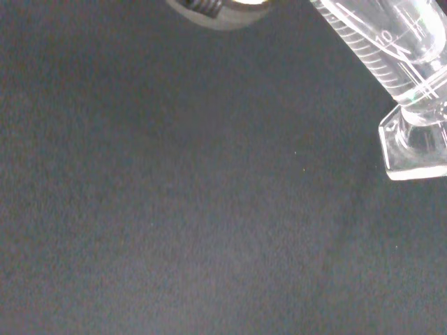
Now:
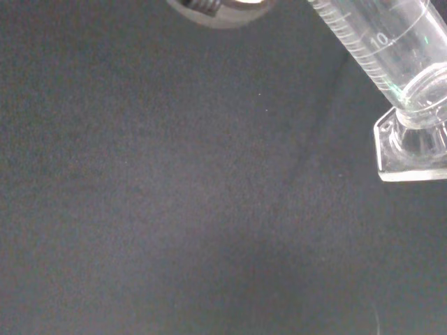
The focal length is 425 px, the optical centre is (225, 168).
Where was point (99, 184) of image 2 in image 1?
[124, 248]
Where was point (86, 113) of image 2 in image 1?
[113, 172]
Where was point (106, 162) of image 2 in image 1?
[132, 224]
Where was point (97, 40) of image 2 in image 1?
[127, 99]
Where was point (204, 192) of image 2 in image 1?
[237, 261]
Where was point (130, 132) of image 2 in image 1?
[157, 192]
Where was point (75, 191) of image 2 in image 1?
[98, 255]
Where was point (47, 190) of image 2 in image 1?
[70, 252]
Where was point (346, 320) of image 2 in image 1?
out of view
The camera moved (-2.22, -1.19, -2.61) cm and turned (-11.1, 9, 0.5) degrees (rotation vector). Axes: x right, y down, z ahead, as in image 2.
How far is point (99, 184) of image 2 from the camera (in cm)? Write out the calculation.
Match in image 1: (124, 248)
Lens distortion: small
Without the rotation = (124, 248) rotated by (11.1, -9, -0.5) degrees = (53, 168)
Shift in x = 53 - 99 = -46 px
Pixels from centre = 53 - 225 = -172 px
Depth = (focal length * move right - pixels from centre * move ahead) / shift = (425 * (-2.22) - (-172) * (-2.61)) / (-46) = (-943.5 - 448.92) / (-46) = -1392.42 / (-46) = 30.3 cm
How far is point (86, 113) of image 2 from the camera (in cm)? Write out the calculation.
Match in image 1: (113, 172)
Lens distortion: small
Without the rotation = (113, 172) rotated by (11.1, -9, -0.5) degrees = (35, 88)
Shift in x = 35 - 86 = -51 px
Pixels from centre = 35 - 225 = -190 px
Depth = (focal length * move right - pixels from centre * move ahead) / shift = (425 * (-2.22) - (-190) * (-2.61)) / (-51) = (-943.5 - 495.9) / (-51) = -1439.4 / (-51) = 28.2 cm
